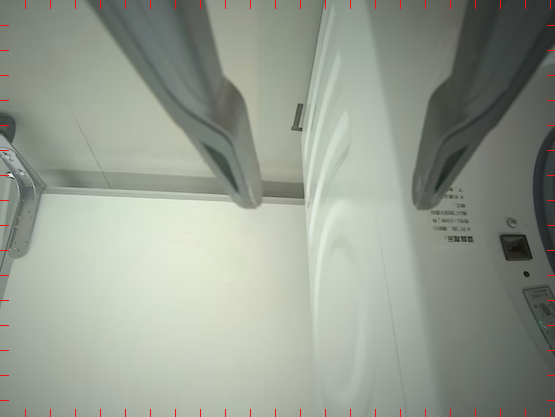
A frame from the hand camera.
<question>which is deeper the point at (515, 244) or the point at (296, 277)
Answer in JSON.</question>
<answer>{"answer": "point at (296, 277)"}</answer>
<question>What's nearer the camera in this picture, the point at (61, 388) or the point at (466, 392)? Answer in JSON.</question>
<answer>{"answer": "point at (466, 392)"}</answer>
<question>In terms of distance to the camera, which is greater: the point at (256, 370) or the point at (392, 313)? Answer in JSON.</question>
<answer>{"answer": "point at (256, 370)"}</answer>
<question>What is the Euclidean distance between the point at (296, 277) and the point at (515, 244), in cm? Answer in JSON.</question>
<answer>{"answer_cm": 65.9}</answer>
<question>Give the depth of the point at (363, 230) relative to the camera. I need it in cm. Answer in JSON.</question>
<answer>{"answer_cm": 35.7}</answer>
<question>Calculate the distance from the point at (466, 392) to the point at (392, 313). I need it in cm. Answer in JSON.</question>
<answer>{"answer_cm": 7.8}</answer>
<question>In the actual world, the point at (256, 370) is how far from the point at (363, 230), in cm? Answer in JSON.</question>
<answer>{"answer_cm": 55.6}</answer>
